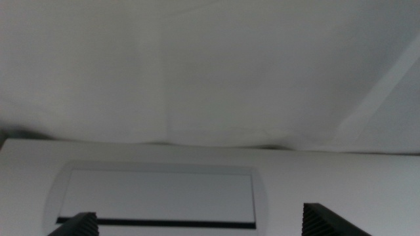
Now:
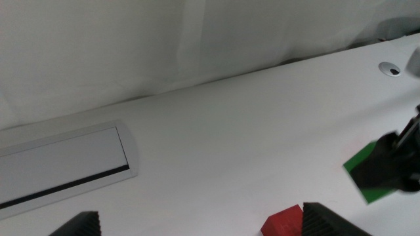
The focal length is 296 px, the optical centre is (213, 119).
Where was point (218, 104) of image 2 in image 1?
[367, 187]
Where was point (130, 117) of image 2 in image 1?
[266, 167]
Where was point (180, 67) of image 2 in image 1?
[337, 134]
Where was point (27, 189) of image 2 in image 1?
[159, 212]
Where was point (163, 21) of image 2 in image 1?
[346, 93]
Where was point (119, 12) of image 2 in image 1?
[308, 80]
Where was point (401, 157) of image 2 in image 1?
moved
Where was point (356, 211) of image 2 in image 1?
out of view
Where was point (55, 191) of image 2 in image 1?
[182, 224]
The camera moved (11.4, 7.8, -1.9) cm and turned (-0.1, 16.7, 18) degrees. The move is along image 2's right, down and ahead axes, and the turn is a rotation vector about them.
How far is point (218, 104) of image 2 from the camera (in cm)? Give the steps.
In image 1: (367, 187)
Lens distortion: small
With the camera's turn undone = (367, 187) rotated by (0.1, -16.7, -18) degrees = (282, 146)
Shift in x = 282 − 218 = 64 px
Pixels from centre = 282 − 213 = 69 px
Depth = (focal length × move right − pixels from centre × move ahead) / shift = (296 × 11.4 − 69 × (-1.9)) / 64 = (3374.4 − (-131.1)) / 64 = 3505.5 / 64 = 54.8 cm
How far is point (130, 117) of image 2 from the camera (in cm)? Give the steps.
In image 1: (266, 167)
Lens distortion: small
With the camera's turn undone = (266, 167) rotated by (0.1, -16.7, -18) degrees = (192, 161)
Shift in x = 192 − 130 = 62 px
Pixels from centre = 192 − 213 = -21 px
Depth = (focal length × move right − pixels from centre × move ahead) / shift = (296 × 11.4 − (-21) × (-1.9)) / 62 = (3374.4 − 39.9) / 62 = 3334.5 / 62 = 53.8 cm
